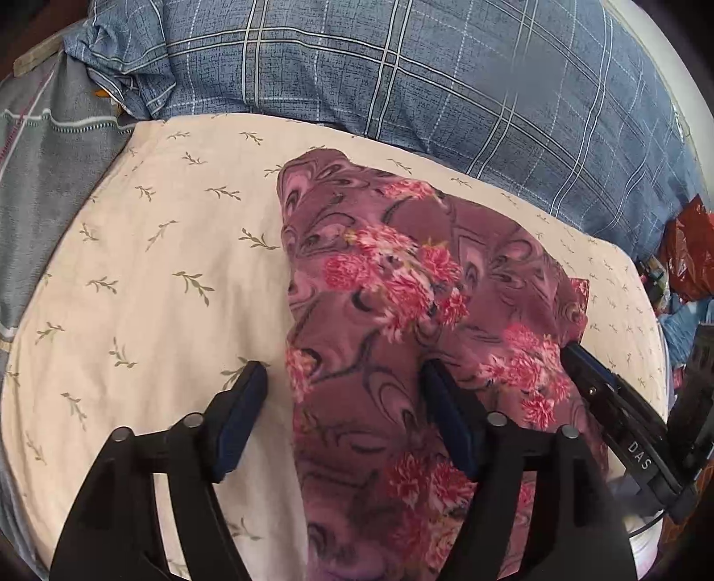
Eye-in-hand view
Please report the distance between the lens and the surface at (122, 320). 0.112 meters.
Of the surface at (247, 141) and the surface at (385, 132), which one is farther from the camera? The surface at (385, 132).
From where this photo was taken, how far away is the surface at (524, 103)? 0.211 meters.
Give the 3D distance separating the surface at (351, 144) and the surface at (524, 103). 0.224 meters.
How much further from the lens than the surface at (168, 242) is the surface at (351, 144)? 0.086 meters.
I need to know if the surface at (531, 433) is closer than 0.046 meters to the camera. No.
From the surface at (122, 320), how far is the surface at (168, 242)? 0.054 meters.
